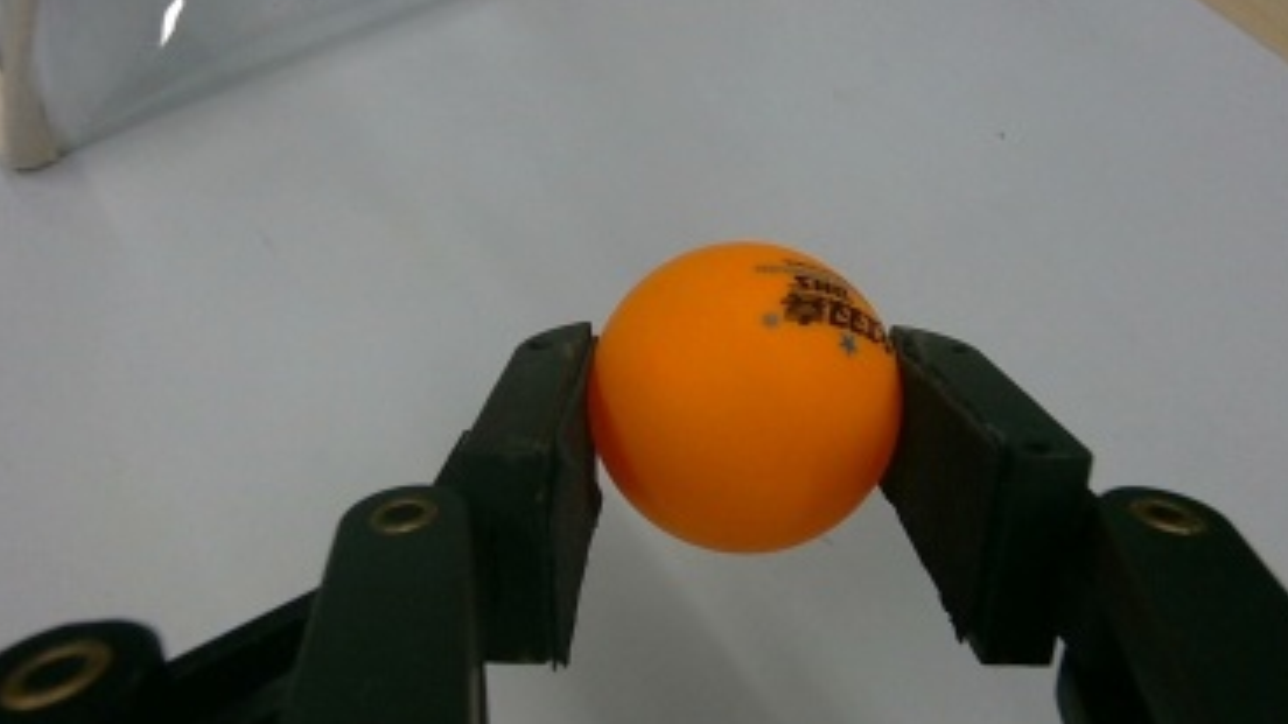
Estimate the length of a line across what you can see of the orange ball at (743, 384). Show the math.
Physical size ~ 3.5 cm
Edge pixels: (743, 243), (743, 550)
Apparent size = 550 - 243 = 307 px
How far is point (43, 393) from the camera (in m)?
0.160
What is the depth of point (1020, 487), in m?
0.070
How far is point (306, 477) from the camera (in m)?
0.158
